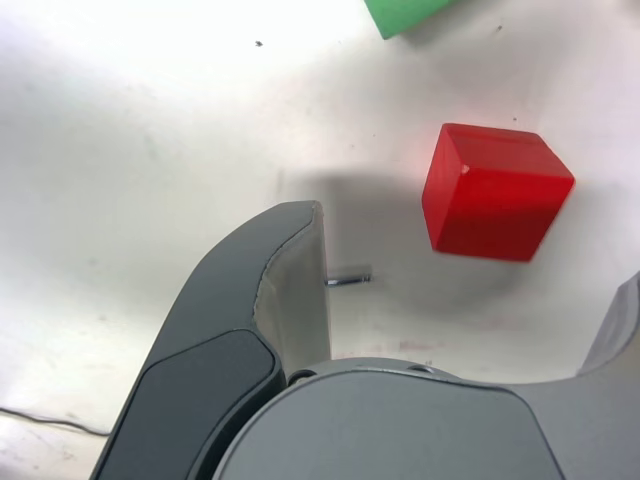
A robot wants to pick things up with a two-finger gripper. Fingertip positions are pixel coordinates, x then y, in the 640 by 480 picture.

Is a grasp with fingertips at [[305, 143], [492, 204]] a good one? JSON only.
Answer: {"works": false, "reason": "finger_hits_object"}

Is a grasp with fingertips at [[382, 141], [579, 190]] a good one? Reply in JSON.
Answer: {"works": true}

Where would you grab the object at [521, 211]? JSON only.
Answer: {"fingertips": [[413, 250], [577, 84]]}

